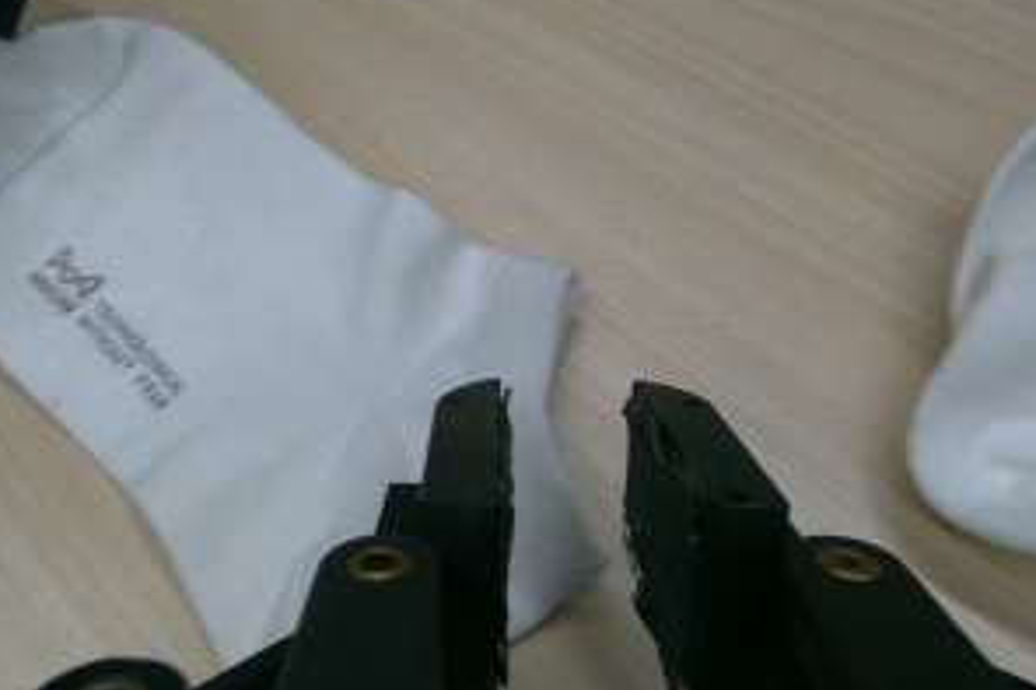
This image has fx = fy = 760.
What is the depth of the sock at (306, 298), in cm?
15.1
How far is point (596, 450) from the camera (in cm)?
13.9
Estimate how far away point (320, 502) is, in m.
0.137
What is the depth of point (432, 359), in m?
0.150
